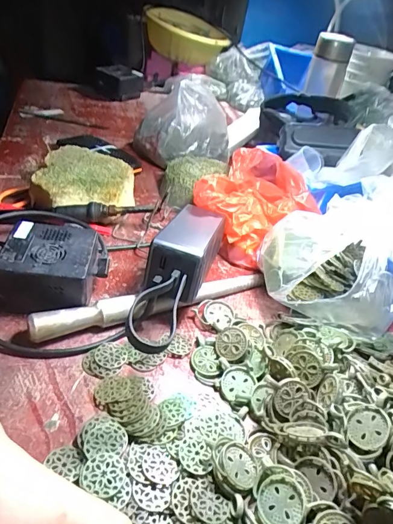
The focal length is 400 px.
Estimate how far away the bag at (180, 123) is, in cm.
58.2
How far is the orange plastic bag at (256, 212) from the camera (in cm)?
47.5
